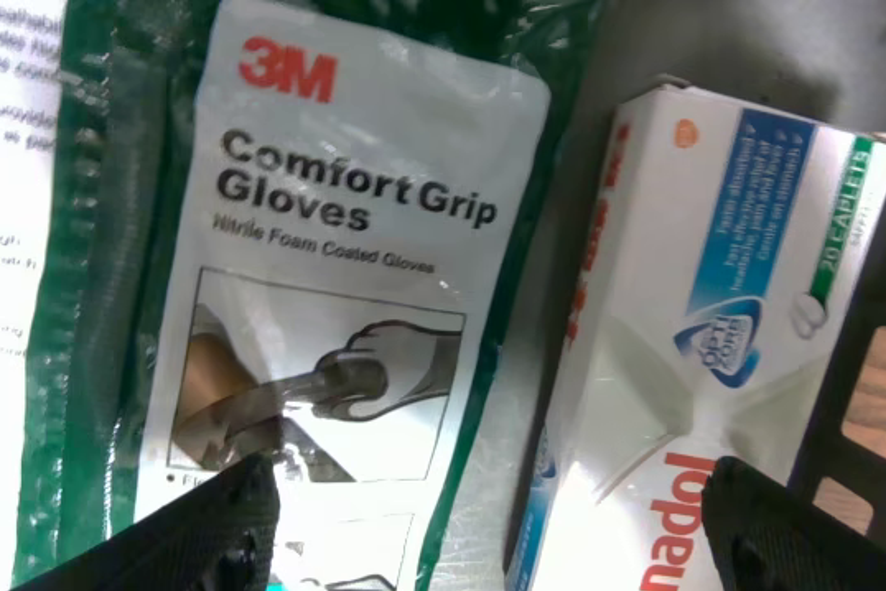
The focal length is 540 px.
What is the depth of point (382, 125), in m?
0.10
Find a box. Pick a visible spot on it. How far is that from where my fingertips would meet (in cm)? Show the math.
Where the fingertips would meet: pixel (480, 486), depth ≈ 9.5 cm
Box: pixel (743, 188), depth ≈ 9.4 cm
Forward = object depth - fingertip depth = 9.4 - 9.5 = -0.1 cm
Right of the fingertips ≈ 4.6 cm
Down from the fingertips ≈ -5.3 cm
Straight-line distance = sqrt(forward^2 + right^2 + down^2) = sqrt((-0.1)^2 + 4.6^2 + (-5.3)^2) = 7.0 cm
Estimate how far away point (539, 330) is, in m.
0.12
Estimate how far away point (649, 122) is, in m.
0.09
